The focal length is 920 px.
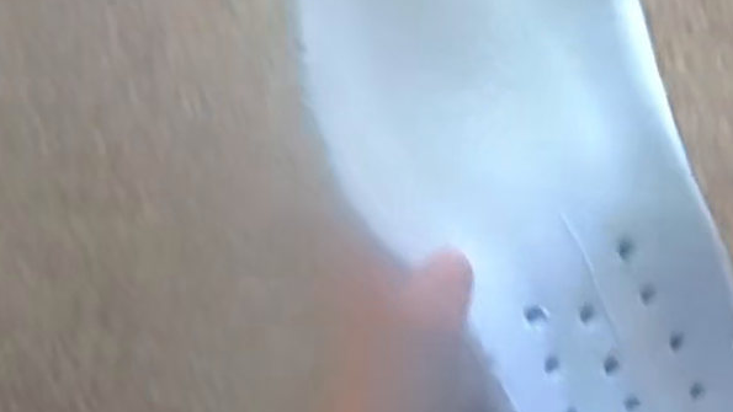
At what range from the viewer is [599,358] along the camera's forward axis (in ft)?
1.17

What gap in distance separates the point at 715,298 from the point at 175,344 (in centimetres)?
112.1

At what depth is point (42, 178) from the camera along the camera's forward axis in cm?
135.4

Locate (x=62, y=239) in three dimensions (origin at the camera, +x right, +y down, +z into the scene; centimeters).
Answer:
(-43.6, 4.6, 135.9)

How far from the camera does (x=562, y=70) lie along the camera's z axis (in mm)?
332

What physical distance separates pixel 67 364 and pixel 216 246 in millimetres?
281

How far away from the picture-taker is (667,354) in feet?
1.21

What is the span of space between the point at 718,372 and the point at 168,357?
1.11 m

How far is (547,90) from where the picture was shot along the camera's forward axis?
1.095ft

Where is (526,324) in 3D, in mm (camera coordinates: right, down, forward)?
(60, 43, 339)

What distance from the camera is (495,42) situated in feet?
1.07

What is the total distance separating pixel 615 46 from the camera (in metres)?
0.33

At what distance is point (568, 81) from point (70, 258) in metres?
1.15

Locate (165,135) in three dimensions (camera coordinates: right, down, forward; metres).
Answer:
(-0.286, -0.103, 1.340)

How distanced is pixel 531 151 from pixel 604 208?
0.04m

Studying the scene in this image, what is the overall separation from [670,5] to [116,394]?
98.4cm

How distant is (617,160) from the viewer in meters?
0.34

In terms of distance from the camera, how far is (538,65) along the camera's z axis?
1.085ft
